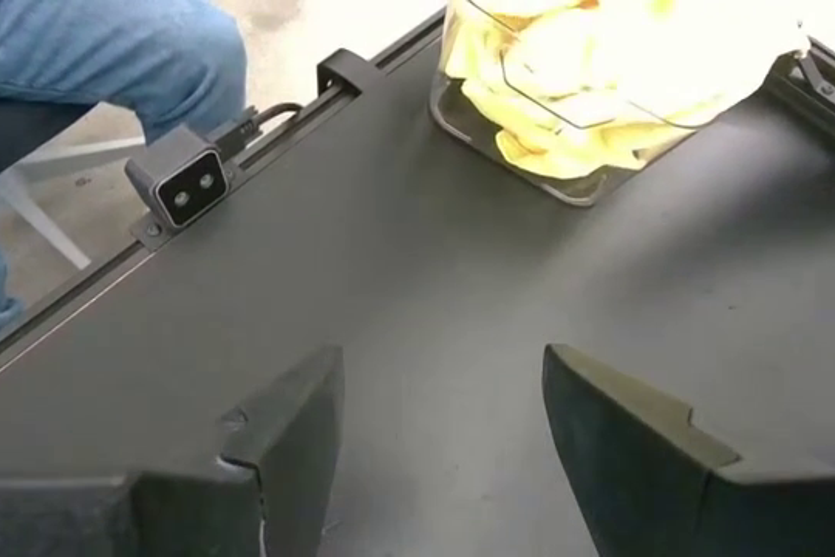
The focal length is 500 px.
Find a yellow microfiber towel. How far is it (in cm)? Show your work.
Position in the image: (599, 76)
Edges: (463, 89), (755, 89)
Apparent size = 755 − 463 = 292 px
Physical size ≈ 16.8 cm
Depth = focal length × physical size ÷ apparent size = 500 × 16.8 ÷ 292 = 28.8 cm
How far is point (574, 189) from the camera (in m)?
0.36
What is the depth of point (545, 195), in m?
0.36
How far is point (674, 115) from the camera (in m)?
0.27
